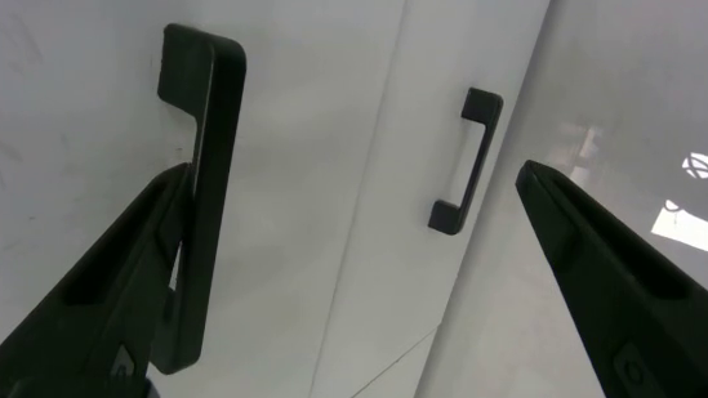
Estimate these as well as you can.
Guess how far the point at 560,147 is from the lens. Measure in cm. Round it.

About 41cm.

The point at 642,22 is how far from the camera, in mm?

About 363mm.

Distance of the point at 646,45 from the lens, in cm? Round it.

About 36cm.

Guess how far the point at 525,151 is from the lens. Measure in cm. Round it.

About 42cm.

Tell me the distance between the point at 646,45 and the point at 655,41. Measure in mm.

About 6mm.

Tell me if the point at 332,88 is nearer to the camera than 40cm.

Yes.

